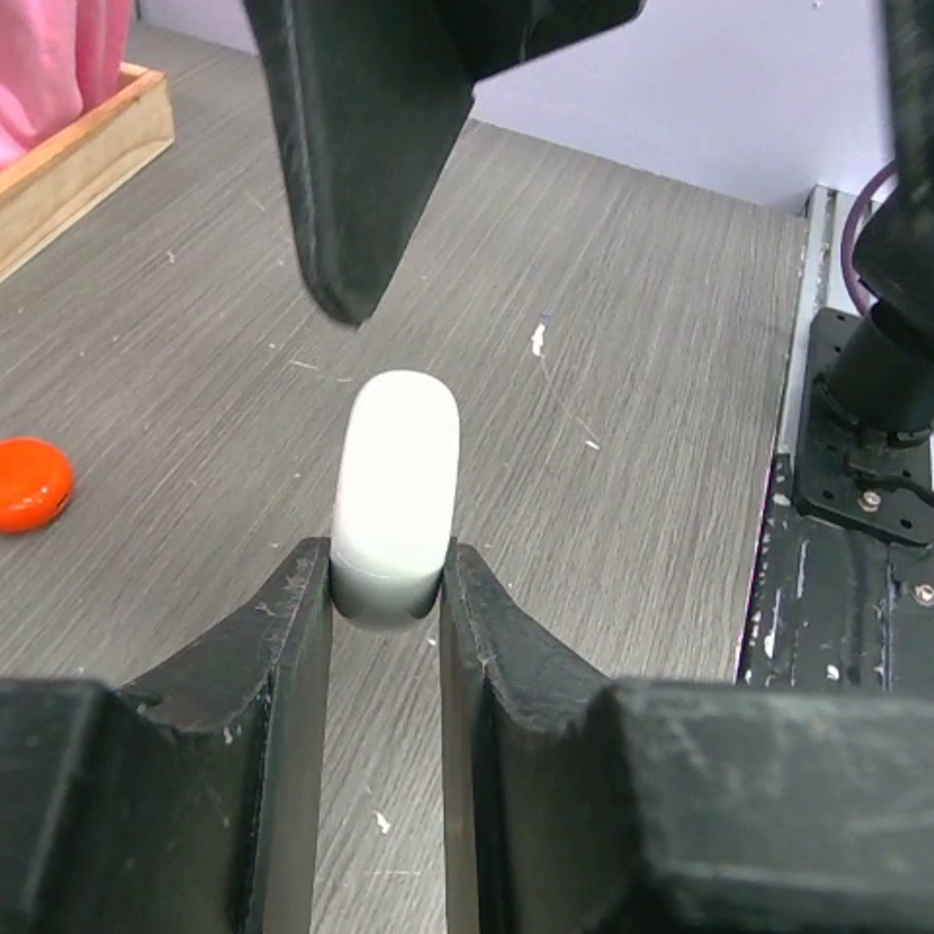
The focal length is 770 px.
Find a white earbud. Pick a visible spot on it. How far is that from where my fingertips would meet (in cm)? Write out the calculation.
Where the fingertips would meet: at (377, 558), depth ≈ 14.9 cm
White earbud: at (399, 452), depth ≈ 13.4 cm
Forward = object depth − fingertip depth = 13.4 − 14.9 = -1.5 cm
Right of the fingertips ≈ 0.4 cm
Down from the fingertips ≈ -2.0 cm
Straight-line distance = √(forward² + right² + down²) = √((-1.5)² + 0.4² + (-2.0)²) = 2.5 cm
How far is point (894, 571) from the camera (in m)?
0.381
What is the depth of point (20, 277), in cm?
47.3
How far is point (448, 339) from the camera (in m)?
0.474
